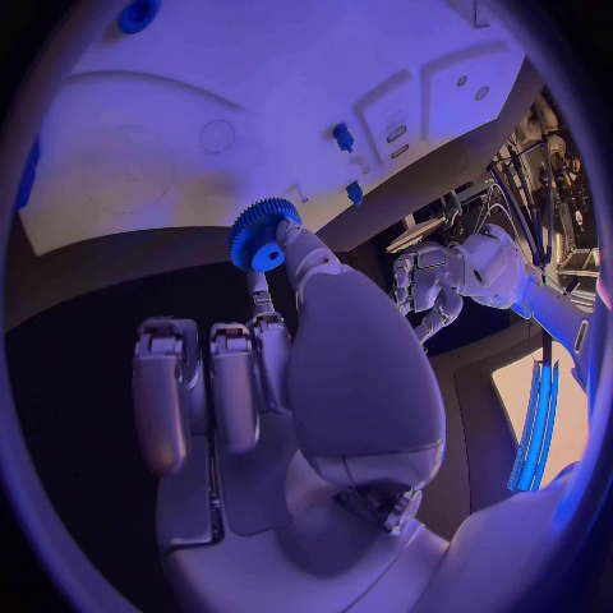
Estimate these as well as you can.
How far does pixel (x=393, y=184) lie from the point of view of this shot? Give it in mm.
270

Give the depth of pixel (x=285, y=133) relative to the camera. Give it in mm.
109

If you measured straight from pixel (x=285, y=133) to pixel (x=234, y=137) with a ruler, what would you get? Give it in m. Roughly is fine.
0.04

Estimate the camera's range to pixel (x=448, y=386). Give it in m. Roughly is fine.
1.66

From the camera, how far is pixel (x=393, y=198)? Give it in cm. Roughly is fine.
34

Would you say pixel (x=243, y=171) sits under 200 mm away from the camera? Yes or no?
yes

